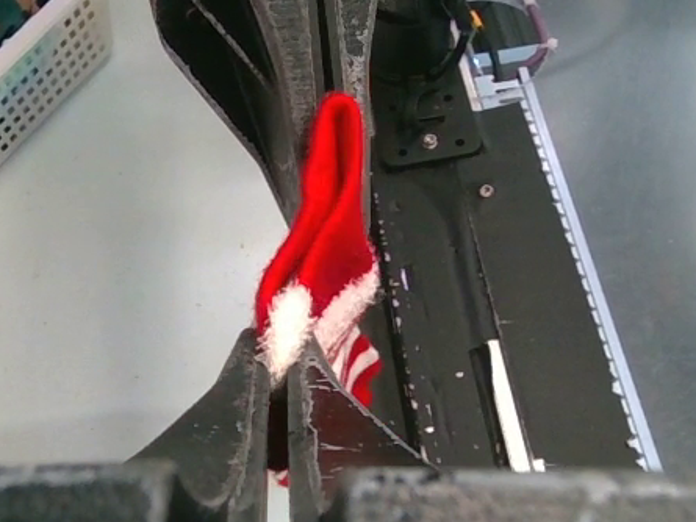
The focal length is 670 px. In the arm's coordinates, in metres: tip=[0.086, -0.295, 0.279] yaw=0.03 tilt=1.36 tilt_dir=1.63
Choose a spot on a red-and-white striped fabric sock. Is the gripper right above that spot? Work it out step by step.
Red-and-white striped fabric sock: pixel (319, 278)
Going straight down, the gripper lands at: (281, 341)
Offset right in the picture ≈ 0.011 m
Offset up in the picture ≈ 0.004 m
Picture right, in the arm's axes = (cos(yaw), sin(yaw)) = (cos(0.03), sin(0.03)) = (1.000, 0.030)
Picture up, in the arm's axes = (-sin(yaw), cos(yaw)) = (-0.030, 1.000)
Move = offset right × picture right + offset up × picture up = 0.011 × (1.000, 0.030) + 0.004 × (-0.030, 1.000) = (0.011, 0.004) m
Goal = tip + move = (0.086, -0.295) + (0.011, 0.004) = (0.097, -0.291) m
Distance to move = √(0.011² + 0.004²) = 0.012 m
Lined up (within 0.02 m)? 0.012 < 0.02, so yes
